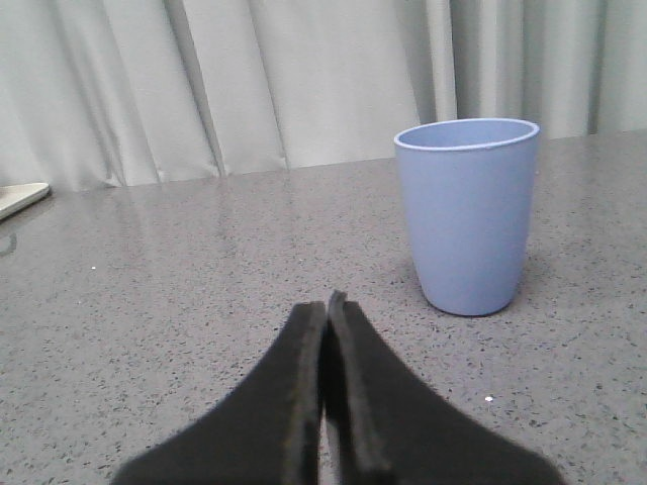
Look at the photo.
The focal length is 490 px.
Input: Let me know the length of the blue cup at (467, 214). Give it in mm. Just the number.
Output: 122
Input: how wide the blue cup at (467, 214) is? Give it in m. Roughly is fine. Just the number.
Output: 0.07
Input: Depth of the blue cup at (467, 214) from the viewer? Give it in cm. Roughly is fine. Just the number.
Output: 26
